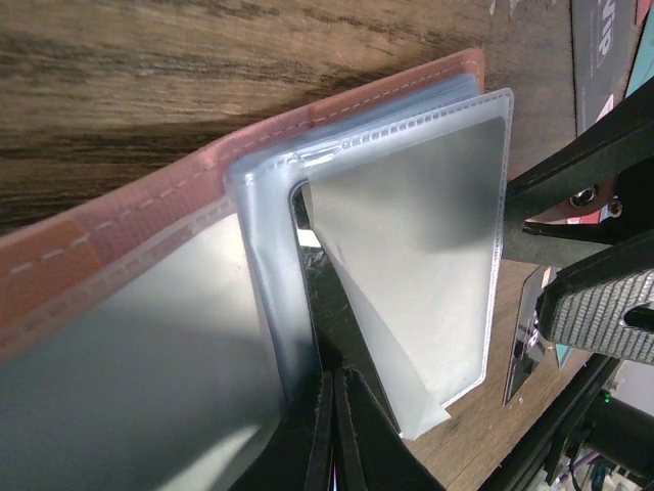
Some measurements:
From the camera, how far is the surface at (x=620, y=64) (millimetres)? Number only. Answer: 186
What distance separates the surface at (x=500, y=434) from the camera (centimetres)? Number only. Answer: 24.4
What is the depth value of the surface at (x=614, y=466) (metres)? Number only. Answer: 0.429
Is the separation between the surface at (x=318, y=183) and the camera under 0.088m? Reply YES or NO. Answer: YES.
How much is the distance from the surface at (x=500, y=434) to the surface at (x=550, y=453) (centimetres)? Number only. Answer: 19.6
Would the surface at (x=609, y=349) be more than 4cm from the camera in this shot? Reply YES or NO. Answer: YES.
